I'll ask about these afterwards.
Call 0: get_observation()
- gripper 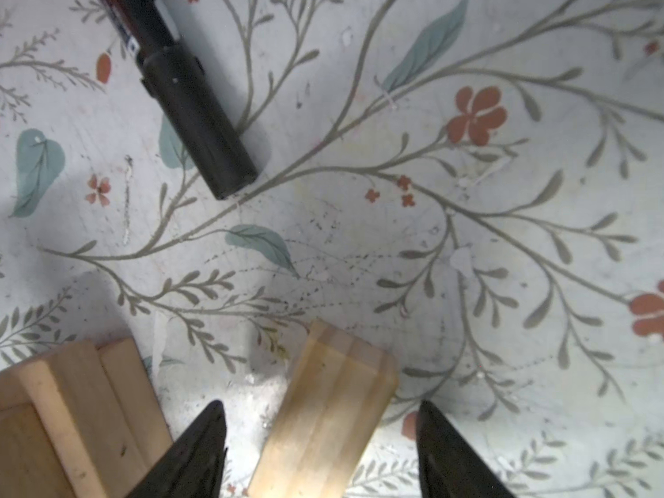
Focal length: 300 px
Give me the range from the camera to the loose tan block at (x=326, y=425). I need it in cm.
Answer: 9.2 cm
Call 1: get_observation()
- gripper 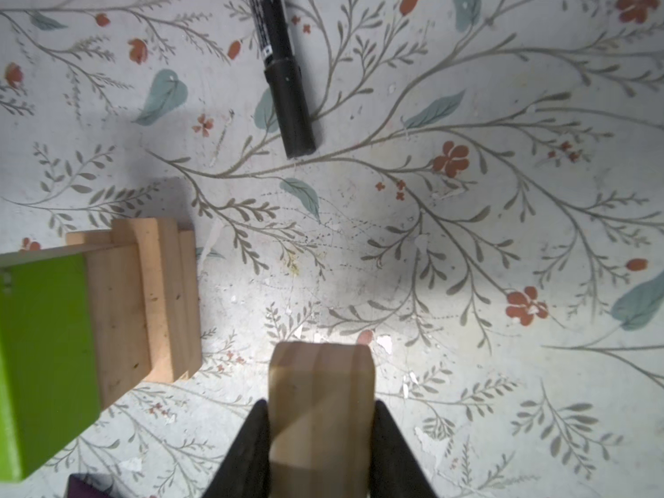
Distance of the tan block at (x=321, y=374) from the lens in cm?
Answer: 7.8 cm
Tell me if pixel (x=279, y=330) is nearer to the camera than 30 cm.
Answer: Yes
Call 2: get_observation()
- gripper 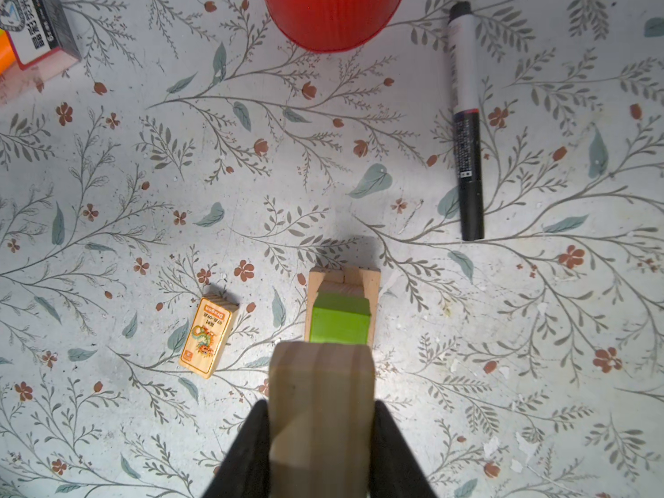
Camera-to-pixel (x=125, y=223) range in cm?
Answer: 24.8 cm
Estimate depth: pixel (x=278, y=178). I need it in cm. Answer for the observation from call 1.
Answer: 15.2 cm
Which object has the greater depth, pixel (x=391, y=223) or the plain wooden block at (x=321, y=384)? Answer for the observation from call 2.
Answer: Pixel (x=391, y=223)
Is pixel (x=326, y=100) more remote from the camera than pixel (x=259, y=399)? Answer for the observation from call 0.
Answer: No
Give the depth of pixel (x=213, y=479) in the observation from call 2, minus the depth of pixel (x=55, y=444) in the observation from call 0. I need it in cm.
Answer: -2.5 cm
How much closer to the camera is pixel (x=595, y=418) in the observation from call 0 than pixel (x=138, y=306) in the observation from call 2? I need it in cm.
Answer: 16.0 cm
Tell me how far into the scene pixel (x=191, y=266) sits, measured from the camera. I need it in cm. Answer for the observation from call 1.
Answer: 15.8 cm
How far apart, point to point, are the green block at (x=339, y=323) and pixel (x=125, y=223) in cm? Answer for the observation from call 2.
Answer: 21.4 cm
